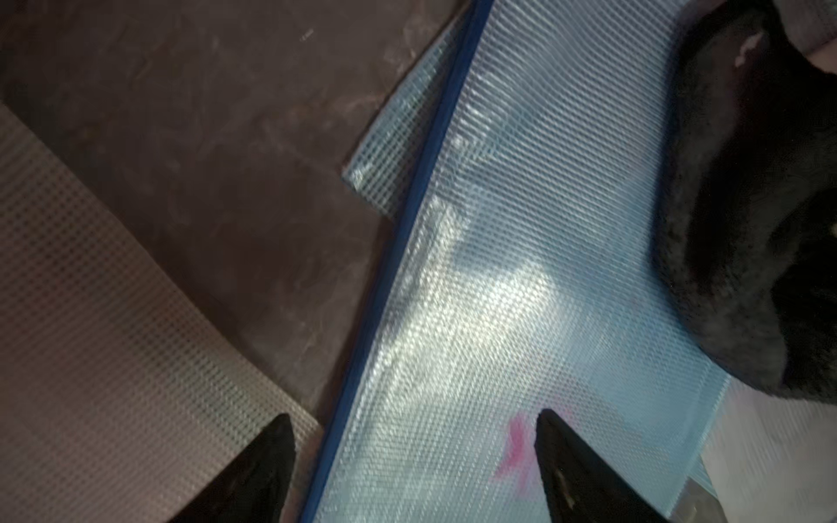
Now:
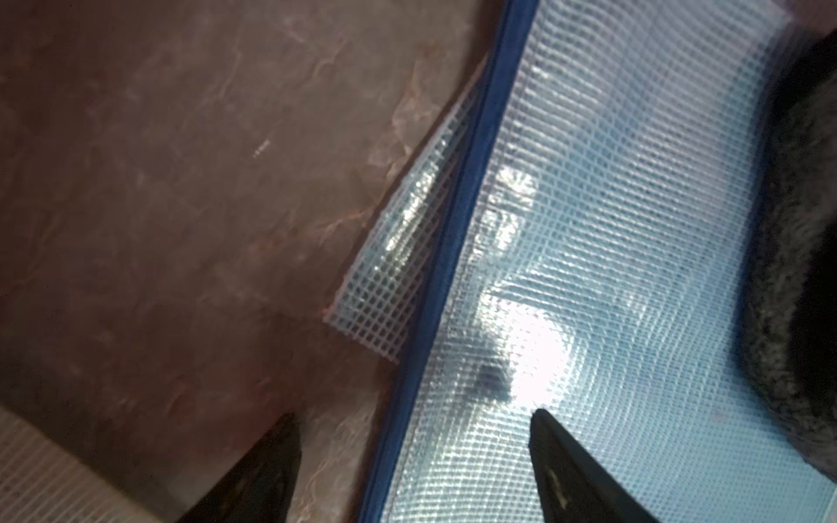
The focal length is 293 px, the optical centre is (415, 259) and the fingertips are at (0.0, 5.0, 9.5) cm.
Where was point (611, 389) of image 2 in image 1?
[555, 268]
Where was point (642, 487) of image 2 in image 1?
[574, 357]
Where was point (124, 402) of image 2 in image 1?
[182, 222]
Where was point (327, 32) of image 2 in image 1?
out of view
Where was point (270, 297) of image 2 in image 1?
[302, 152]
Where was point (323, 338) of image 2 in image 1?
[339, 192]
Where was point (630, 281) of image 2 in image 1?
[572, 183]
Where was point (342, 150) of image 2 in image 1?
[365, 46]
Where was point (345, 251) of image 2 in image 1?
[361, 124]
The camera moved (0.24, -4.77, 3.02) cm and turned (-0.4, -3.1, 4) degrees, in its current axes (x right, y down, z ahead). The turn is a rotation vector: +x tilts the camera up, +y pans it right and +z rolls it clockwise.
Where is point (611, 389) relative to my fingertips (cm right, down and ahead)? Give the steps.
Match in image 1: (555, 268)
Lens distortion: small
Without the rotation = (555, 268) rotated by (0.4, 3.1, -4) degrees = (575, 256)
Shift in y = 256 - 389 = -133 px
Pixels from centre = 256 - 259 = -3 px
Depth = (focal length * move down - pixels from centre * move ahead) / shift = (293 * (-4.77) - (-3) * 3.02) / (-133) = (-1397.61 - (-9.06)) / (-133) = -1388.55 / (-133) = 10.4 cm
Right of the camera: about 6.9 cm
Down from the camera: about 4.4 cm
Offset = (right, down, depth) - fingertips = (6.9, 4.4, 10.4) - (0.0, 5.0, 9.5) = (6.9, -0.6, 0.9) cm
Would the fingertips close on that exact spot? no
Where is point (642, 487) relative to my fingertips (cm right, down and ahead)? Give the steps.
Match in image 1: (574, 357)
Lens distortion: small
Without the rotation = (574, 357) rotated by (0.4, 3.1, -4) degrees = (601, 346)
Shift in y = 346 - 487 = -141 px
Pixels from centre = 346 - 259 = 87 px
Depth = (focal length * move down - pixels from centre * move ahead) / shift = (293 * (-4.77) - 87 * 3.02) / (-141) = (-1397.61 - 262.74) / (-141) = -1660.35 / (-141) = 11.8 cm
Right of the camera: about 9.2 cm
Down from the camera: about 8.6 cm
Offset = (right, down, depth) - fingertips = (9.2, 8.6, 11.8) - (0.0, 5.0, 9.5) = (9.2, 3.6, 2.3) cm
Would the fingertips close on that exact spot? no
